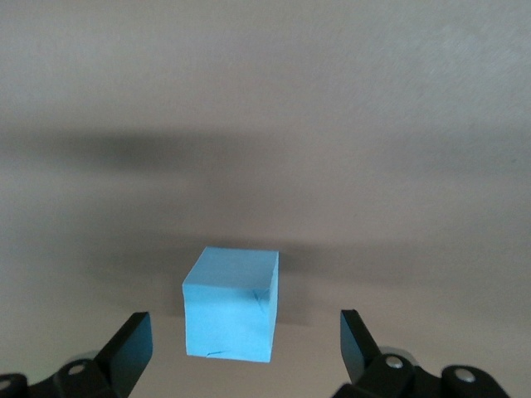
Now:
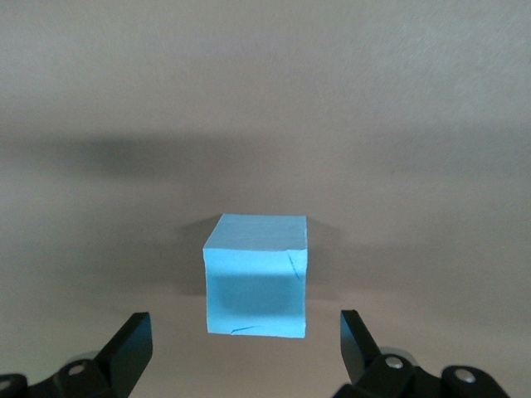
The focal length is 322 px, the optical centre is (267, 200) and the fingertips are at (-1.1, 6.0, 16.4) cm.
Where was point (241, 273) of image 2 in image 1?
[214, 305]
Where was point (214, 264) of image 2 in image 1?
[191, 297]
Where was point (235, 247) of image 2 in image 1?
[209, 283]
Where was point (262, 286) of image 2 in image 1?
[232, 317]
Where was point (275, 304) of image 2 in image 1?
[243, 333]
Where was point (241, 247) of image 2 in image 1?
[215, 284]
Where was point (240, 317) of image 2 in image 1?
[214, 342]
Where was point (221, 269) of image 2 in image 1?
[197, 302]
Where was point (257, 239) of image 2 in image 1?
[230, 275]
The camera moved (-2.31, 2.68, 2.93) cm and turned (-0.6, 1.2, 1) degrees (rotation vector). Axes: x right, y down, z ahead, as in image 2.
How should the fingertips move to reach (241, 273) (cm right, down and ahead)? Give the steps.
Match in image 1: (214, 305)
Lens distortion: small
Without the rotation = (214, 305) rotated by (0.6, -1.2, -1) degrees = (209, 303)
Shift in x = 209 - 241 = -32 px
Pixels from centre = 209 - 267 = -58 px
Depth = (focal length × move right - pixels from centre × move ahead) / shift = (322 × (-2.31) - (-58) × 2.93) / (-32) = (-743.82 - (-169.94)) / (-32) = -573.88 / (-32) = 17.9 cm
Right of the camera = (x - centre x) × depth / focal length = (241 - 267) × 17.9 / 322 = -1.4 cm
Down from the camera = (y - centre y) × depth / focal length = (273 - 200) × 17.9 / 322 = 4.1 cm
From the fingertips = (right, down, depth) - fingertips = (-1.4, 4.1, 17.9) - (-1.1, 6.0, 16.4) = (-0.3, -1.9, 1.5) cm
Is that point where the fingertips would close? no
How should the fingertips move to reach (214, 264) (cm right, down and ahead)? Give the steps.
Match in image 1: (191, 297)
Lens distortion: small
Without the rotation = (191, 297) rotated by (0.6, -1.2, -1) degrees = (186, 295)
Shift in y = 295 - 264 = 31 px
Pixels from centre = 295 - 200 = 95 px
Depth = (focal length × move down - pixels from centre × move ahead) / shift = (322 × 2.68 - 95 × 2.93) / 31 = (862.96 - 278.35) / 31 = 584.61 / 31 = 18.9 cm
Right of the camera = (x - centre x) × depth / focal length = (214 - 267) × 18.9 / 322 = -3.1 cm
Down from the camera = (y - centre y) × depth / focal length = (264 - 200) × 18.9 / 322 = 3.8 cm
From the fingertips = (right, down, depth) - fingertips = (-3.1, 3.8, 18.9) - (-1.1, 6.0, 16.4) = (-2.0, -2.2, 2.5) cm
Is that point where the fingertips would close? no
